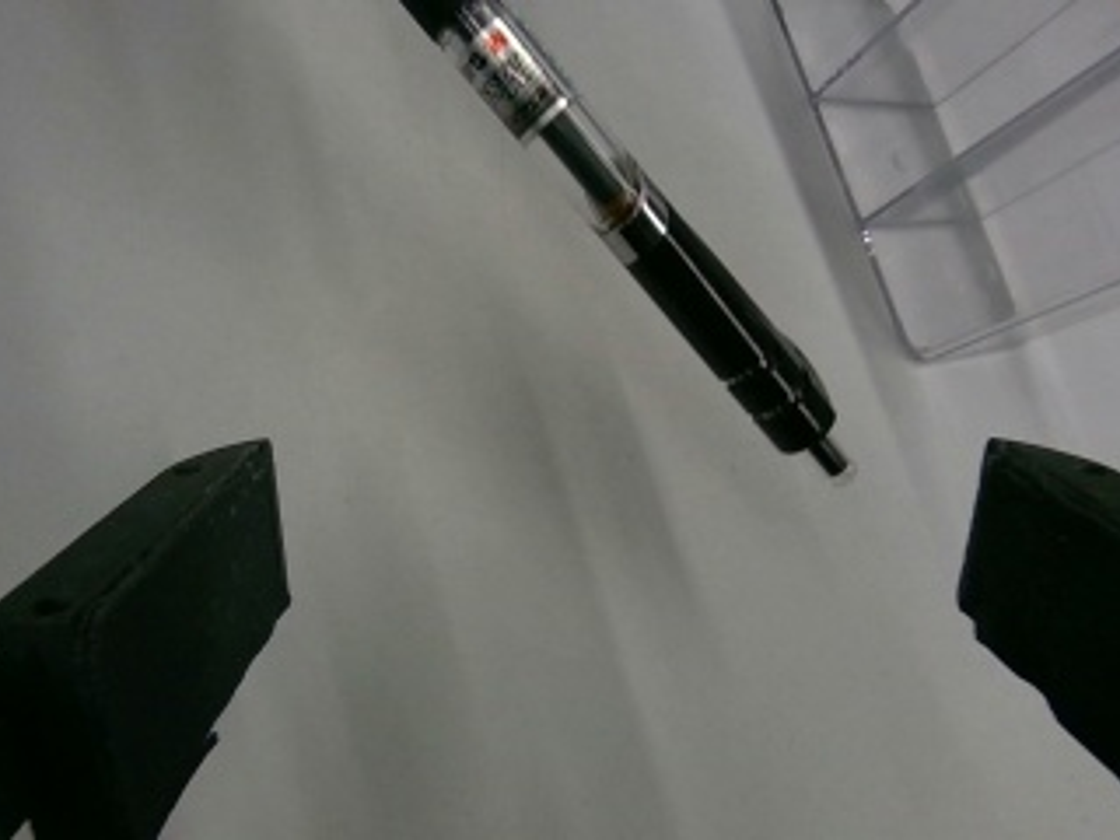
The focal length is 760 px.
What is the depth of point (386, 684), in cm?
13.0
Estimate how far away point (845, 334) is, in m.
0.20
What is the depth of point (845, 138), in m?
0.22
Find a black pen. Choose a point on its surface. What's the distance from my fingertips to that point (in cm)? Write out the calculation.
Where the fingertips would meet: pixel (611, 477), depth ≈ 11.2 cm
Black pen: pixel (757, 358), depth ≈ 12.1 cm
Ahead = object depth - fingertip depth = 12.1 - 11.2 = 0.9 cm
Right of the fingertips ≈ 2.4 cm
Down from the fingertips ≈ -1.8 cm
Straight-line distance = sqrt(ahead^2 + right^2 + down^2) = sqrt(0.9^2 + 2.4^2 + (-1.8)^2) = 3.1 cm
